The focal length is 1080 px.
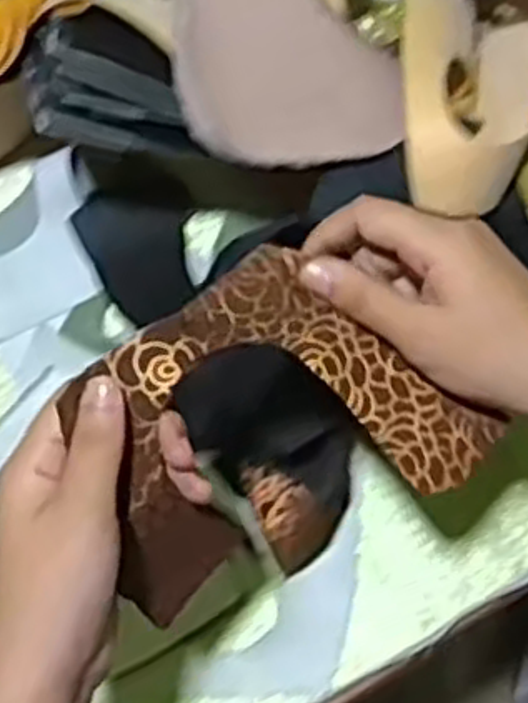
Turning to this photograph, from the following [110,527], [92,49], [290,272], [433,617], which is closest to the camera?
[110,527]

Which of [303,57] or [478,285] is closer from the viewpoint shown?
[478,285]

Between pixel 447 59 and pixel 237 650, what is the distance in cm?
31.8

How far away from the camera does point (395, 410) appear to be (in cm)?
42.4

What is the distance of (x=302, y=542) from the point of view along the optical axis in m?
0.57

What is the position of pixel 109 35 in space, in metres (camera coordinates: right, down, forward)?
(-0.071, -0.145, 0.496)

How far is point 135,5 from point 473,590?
0.33 meters

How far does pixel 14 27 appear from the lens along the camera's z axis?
511 millimetres

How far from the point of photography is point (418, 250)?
406 mm

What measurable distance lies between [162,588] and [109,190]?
0.26m

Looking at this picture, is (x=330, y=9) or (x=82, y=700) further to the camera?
(x=330, y=9)

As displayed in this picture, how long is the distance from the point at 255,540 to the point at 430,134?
0.23 meters

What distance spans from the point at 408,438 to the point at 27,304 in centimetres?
26.7

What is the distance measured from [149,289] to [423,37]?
0.20m

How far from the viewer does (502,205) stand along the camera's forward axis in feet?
1.76

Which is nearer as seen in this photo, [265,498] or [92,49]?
[92,49]

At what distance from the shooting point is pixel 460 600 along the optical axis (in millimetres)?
556

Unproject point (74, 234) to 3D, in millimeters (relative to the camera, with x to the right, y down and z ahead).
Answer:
(-106, -65, 604)

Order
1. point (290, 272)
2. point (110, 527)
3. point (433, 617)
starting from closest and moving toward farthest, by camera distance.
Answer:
1. point (110, 527)
2. point (290, 272)
3. point (433, 617)

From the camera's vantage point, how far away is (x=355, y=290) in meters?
0.41

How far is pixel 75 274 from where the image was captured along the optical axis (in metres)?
0.60

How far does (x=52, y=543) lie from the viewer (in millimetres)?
379

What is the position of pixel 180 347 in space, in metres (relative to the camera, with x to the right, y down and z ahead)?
(-0.031, -0.002, 0.406)
